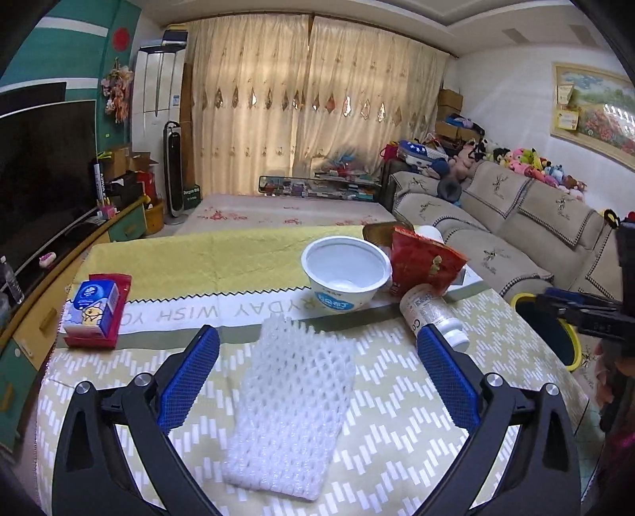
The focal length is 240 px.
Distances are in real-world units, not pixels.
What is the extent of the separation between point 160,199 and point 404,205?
7.345ft

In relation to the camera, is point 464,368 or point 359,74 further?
point 359,74

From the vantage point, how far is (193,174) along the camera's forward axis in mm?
2397

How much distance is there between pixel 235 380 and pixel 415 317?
180 mm

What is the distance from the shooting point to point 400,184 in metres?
2.080

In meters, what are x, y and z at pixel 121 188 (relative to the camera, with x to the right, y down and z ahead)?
(-1.464, -0.552, 1.343)

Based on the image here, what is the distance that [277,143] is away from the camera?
8.322ft

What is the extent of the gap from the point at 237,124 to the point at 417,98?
6.952ft

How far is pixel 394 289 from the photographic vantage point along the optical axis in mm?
285

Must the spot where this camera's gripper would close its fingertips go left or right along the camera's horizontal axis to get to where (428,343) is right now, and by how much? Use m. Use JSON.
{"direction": "right", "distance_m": 0.050}

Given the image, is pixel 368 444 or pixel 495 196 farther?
pixel 495 196

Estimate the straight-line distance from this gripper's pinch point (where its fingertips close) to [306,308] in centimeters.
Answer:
13.7

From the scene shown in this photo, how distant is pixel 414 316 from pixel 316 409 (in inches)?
5.30

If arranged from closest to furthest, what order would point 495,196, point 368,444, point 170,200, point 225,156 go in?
point 368,444 < point 495,196 < point 170,200 < point 225,156

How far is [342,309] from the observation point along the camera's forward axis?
25.2 centimetres

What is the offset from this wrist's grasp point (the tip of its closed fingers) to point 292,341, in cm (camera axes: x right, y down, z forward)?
(-2.0, 3.3, 6.9)

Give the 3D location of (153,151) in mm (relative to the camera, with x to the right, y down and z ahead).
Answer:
(-1559, -1060, 1789)

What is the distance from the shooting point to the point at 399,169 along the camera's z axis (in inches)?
86.35

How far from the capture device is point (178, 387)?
0.219 feet

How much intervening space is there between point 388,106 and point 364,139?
1.712 feet

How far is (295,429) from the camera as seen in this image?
13.7 centimetres

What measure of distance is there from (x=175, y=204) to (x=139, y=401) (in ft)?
8.136

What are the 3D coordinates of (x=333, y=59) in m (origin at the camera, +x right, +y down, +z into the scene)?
(0.190, -2.225, 1.996)

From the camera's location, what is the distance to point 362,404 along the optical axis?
0.568 feet

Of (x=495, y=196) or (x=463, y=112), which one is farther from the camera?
(x=463, y=112)

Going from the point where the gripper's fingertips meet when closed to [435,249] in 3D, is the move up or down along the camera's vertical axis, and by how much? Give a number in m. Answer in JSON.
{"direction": "up", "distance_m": 0.047}

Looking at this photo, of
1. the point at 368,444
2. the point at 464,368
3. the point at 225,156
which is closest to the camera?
the point at 464,368
